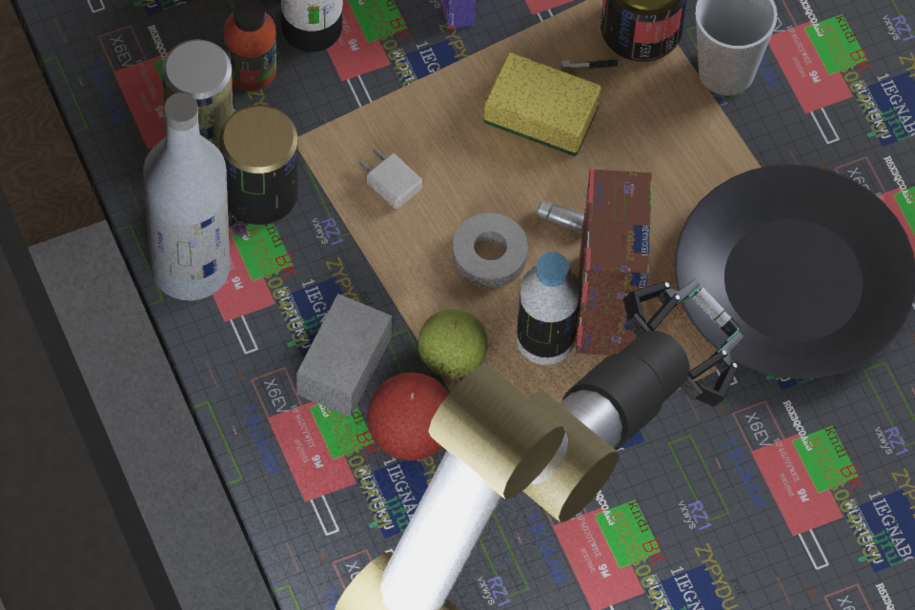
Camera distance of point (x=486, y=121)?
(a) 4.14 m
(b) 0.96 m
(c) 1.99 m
a
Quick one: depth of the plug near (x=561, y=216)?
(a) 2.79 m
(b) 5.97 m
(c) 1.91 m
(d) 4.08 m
d
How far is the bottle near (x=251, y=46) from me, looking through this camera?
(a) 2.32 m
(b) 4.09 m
b
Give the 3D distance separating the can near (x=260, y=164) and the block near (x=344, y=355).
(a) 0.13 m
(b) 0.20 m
b
